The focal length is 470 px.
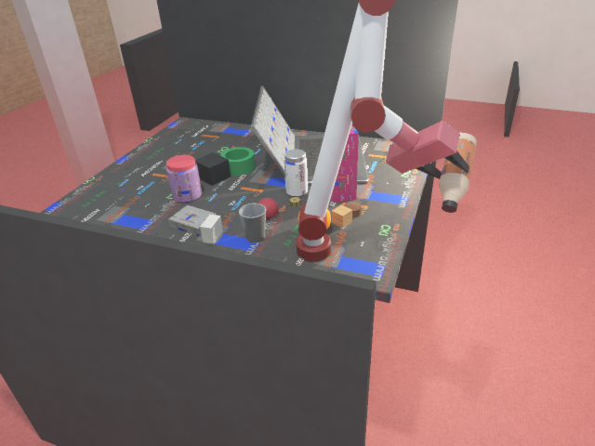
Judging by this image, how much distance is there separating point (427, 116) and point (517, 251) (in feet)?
3.20

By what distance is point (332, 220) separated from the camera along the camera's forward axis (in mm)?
1219

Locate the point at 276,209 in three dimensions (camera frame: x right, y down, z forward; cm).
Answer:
(-5.5, -3.5, 122.8)

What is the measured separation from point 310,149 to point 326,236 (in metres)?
0.53

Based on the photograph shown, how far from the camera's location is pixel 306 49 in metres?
1.57

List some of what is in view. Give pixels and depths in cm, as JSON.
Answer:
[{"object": "cube", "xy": [341, 216], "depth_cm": 118.4}, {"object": "bottle", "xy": [456, 176], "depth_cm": 95.3}, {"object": "jar", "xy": [183, 178], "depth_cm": 129.2}]

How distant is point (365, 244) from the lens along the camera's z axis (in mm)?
1140

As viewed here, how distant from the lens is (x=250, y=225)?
3.696 feet

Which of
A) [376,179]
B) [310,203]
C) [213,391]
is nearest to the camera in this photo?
[213,391]

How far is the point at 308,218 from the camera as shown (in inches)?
40.62

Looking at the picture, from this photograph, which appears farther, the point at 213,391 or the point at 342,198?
the point at 342,198

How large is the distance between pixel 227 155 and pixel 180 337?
744mm

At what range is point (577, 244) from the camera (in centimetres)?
218.6

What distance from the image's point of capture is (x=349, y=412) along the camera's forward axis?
832 millimetres

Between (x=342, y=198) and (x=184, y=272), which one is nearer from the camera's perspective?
(x=184, y=272)

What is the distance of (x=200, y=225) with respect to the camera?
1.19m

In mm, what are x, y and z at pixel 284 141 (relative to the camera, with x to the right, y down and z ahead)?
(-43, -260, 1499)

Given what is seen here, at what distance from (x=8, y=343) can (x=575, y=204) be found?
2561 mm
